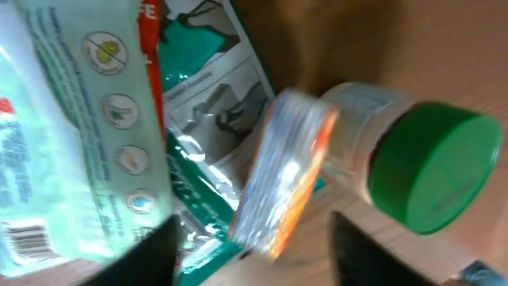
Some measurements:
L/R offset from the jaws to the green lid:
78 millimeters right
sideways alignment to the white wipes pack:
63 millimeters left
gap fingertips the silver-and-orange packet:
33 millimeters
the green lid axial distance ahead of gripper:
26 millimeters
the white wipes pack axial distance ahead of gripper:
11 millimeters
